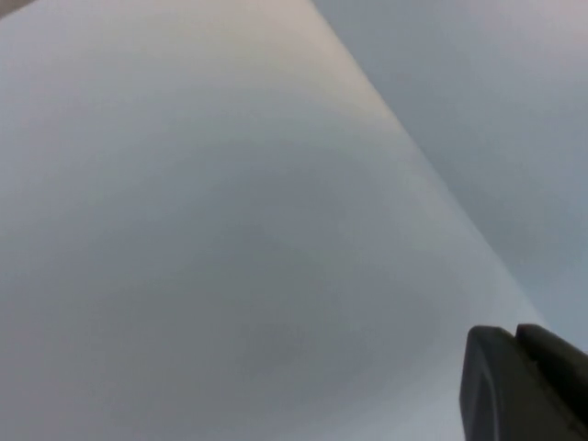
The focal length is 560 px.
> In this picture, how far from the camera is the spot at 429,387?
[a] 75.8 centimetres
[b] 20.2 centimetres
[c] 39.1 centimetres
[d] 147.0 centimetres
[b]
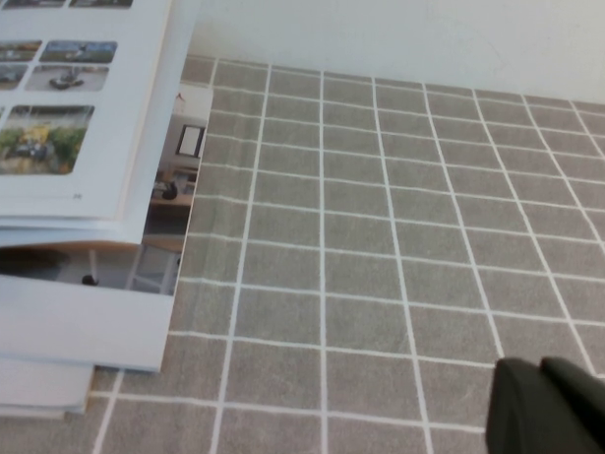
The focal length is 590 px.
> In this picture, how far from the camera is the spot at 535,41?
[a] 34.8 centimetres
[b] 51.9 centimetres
[b]
